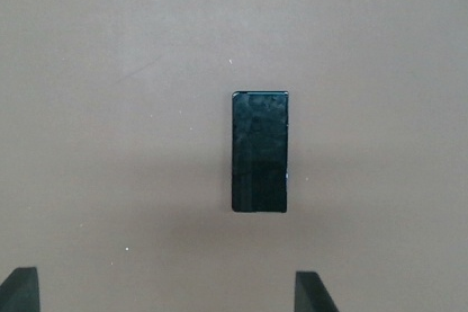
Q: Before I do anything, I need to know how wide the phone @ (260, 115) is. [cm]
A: Maybe 7.0 cm.
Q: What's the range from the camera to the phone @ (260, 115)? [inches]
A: 21.9 in, roughly.
